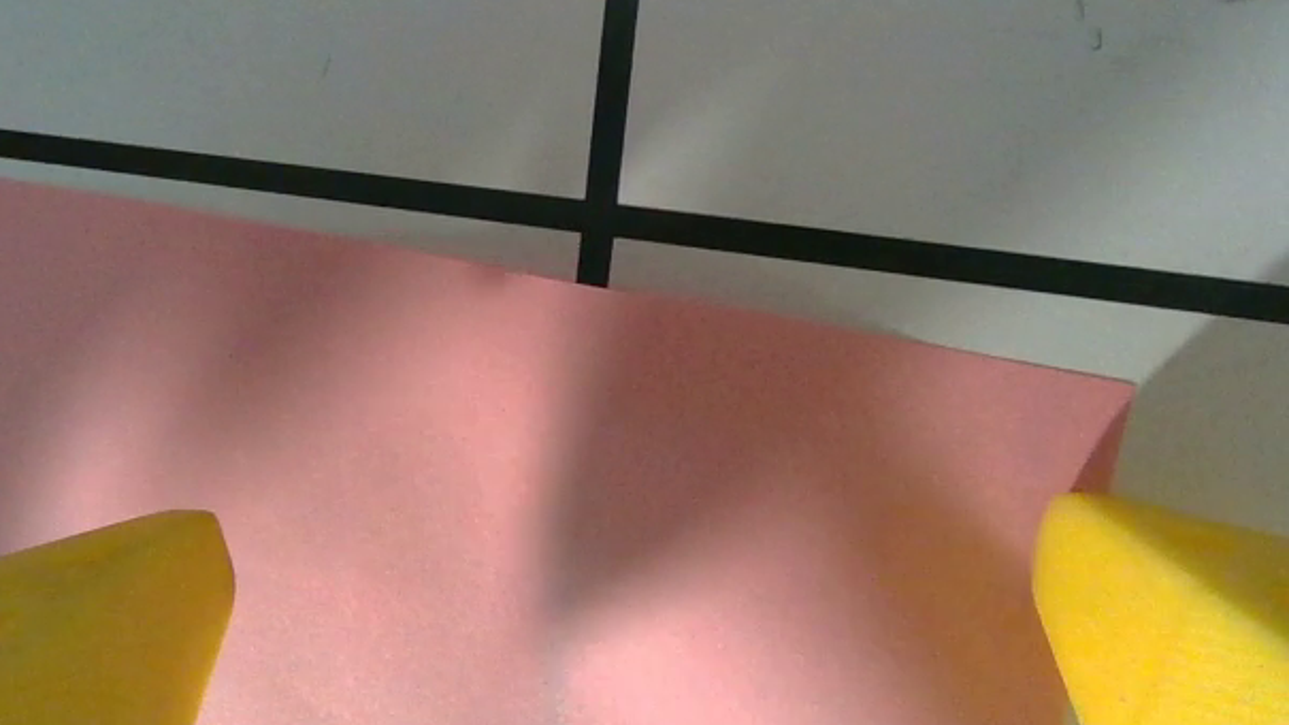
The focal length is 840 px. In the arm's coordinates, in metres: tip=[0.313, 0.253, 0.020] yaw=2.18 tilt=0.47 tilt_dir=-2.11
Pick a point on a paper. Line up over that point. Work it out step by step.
Paper: at (565, 468)
Spot straight below the gripper: (640, 521)
Error right in the picture ≈ -0.010 m
Error up in the picture ≈ 0.007 m
Picture right, in the arm's axes = (cos(yaw), sin(yaw)) = (cos(2.18), sin(2.18)) = (-0.572, 0.820)
Picture up, in the arm's axes = (-sin(yaw), cos(yaw)) = (-0.820, -0.572)
Move = error right × picture right + error up × picture up = -0.010 × (-0.572, 0.820) + 0.007 × (-0.820, -0.572) = (0.000, -0.012) m
Target = tip + move = (0.313, 0.253) + (0.000, -0.012) = (0.313, 0.241) m
Distance to move = √(0.000² + (-0.012)²) = 0.012 m
Lined up to begin with (within 0.02 m)? 0.012 < 0.02, so yes
